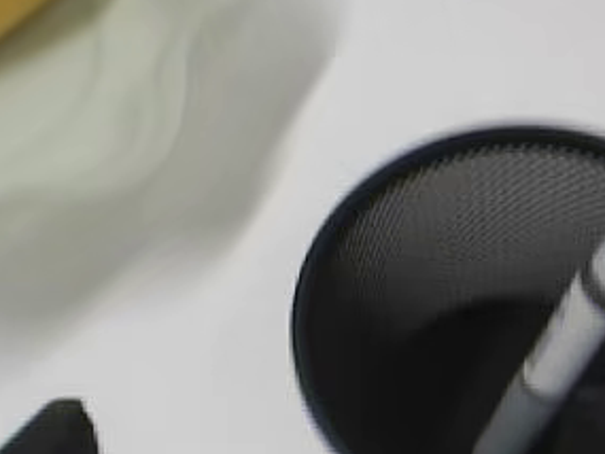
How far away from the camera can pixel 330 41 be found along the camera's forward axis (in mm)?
331

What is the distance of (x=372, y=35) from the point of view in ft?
1.079

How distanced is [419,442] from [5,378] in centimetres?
12.5

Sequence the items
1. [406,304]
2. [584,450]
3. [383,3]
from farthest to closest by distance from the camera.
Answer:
[383,3] > [406,304] > [584,450]

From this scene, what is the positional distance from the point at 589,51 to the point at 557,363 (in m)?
0.147

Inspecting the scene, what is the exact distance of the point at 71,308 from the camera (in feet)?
1.013

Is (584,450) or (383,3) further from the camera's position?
(383,3)

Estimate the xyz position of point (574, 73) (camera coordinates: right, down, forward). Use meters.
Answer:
(0.080, -0.045, 0.305)

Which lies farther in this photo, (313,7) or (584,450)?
(313,7)

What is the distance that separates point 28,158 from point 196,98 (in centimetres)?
5.7

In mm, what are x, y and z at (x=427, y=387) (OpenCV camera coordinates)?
(32, 41, 264)

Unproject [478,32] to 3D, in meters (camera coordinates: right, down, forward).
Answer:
(0.054, -0.060, 0.320)

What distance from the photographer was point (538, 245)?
9.58 inches

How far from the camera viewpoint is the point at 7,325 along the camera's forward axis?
311 millimetres

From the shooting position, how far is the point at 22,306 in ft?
1.026

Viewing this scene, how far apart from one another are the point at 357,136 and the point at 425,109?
0.022m

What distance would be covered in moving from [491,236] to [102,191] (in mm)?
104

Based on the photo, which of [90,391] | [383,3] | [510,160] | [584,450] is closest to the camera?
[584,450]

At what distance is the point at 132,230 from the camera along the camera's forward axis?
1.035 feet

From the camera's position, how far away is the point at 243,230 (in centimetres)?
30.7

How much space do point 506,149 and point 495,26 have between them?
0.376 feet

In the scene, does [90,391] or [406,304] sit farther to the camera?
[90,391]

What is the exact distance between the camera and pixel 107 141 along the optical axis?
12.90 inches
